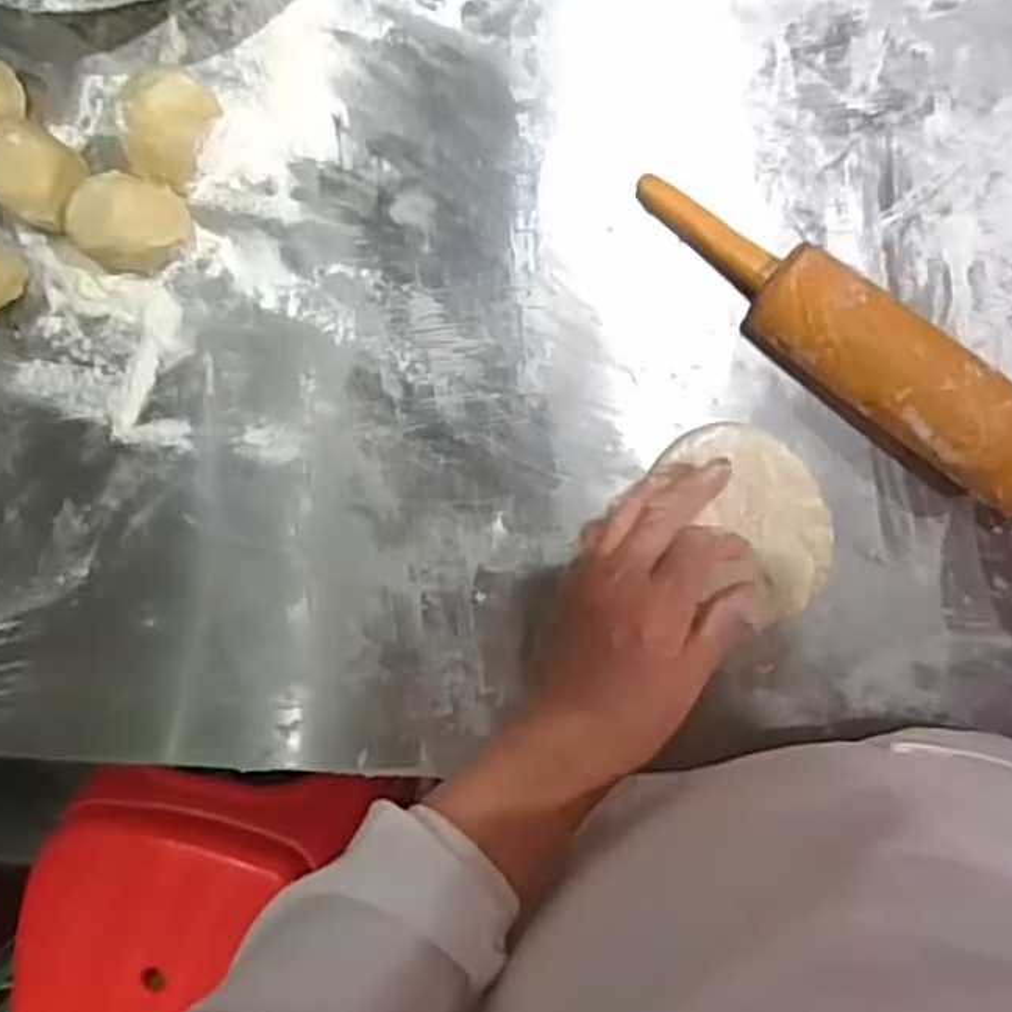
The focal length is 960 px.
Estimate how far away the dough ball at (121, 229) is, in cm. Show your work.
Endpoints: (64, 222), (193, 222)
Actual span ≈ 7.1 cm
Span in the image = 193 − 64 = 129 px
Depth = focal length × actual span / span in the image = 960 × 7.1 / 129 = 52.8 cm
